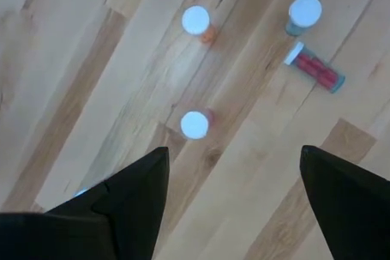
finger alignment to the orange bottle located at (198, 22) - 21 mm to the left; 44 mm up
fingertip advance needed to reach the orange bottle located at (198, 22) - 171 mm
